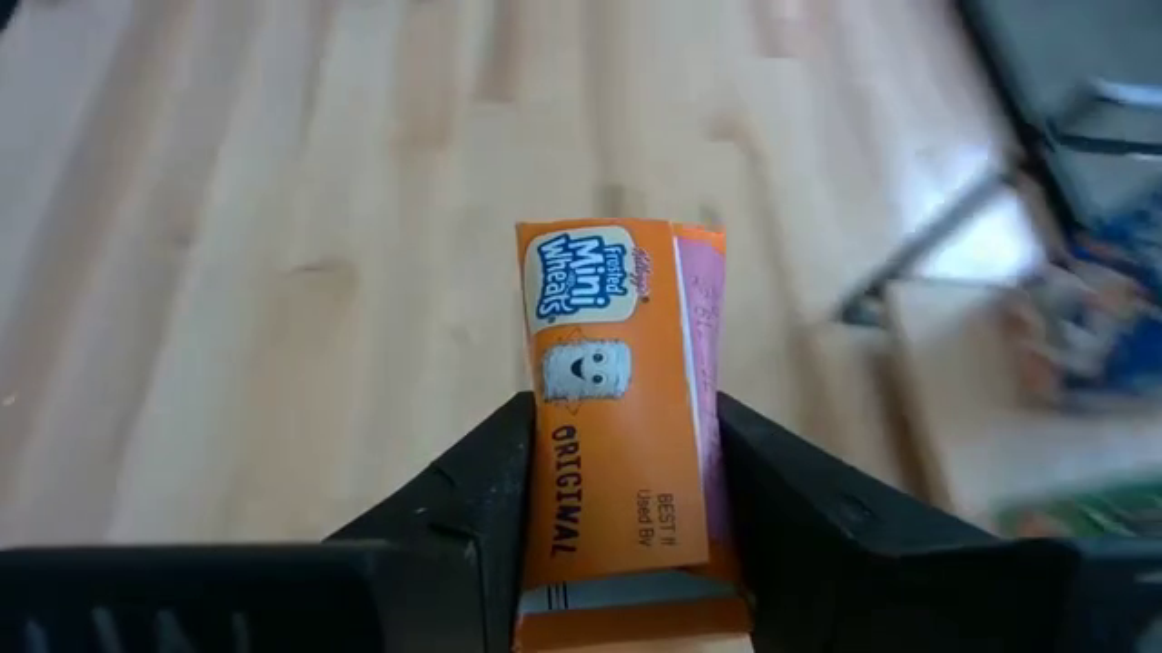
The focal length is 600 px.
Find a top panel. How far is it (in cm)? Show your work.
Position in the image: (609, 392)
Opposite edges: (538, 404), (693, 396)
Apparent size = √((693 − 538)² + (404 − 396)²) = 155 px
Physical size ≈ 2.3 cm
Depth = focal length × physical size ÷ apparent size = 600 × 2.3 ÷ 155 = 8.9 cm
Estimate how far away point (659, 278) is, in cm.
9.9
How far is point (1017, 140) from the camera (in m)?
0.483
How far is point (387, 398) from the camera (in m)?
0.304
